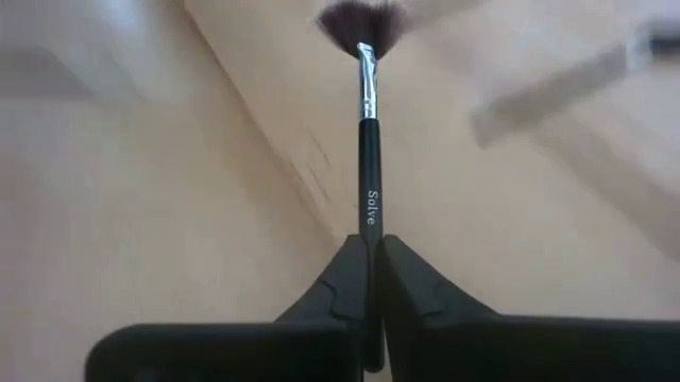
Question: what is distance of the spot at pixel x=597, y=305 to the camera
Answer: I'd say 12.7 cm.

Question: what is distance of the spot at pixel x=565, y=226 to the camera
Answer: I'd say 14.6 cm.

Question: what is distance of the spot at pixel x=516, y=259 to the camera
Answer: I'd say 13.9 cm.

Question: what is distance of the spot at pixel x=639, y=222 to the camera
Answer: I'd say 14.4 cm.

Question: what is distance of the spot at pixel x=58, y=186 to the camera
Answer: I'd say 17.9 cm.

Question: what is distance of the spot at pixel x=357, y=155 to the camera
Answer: I'd say 17.5 cm.

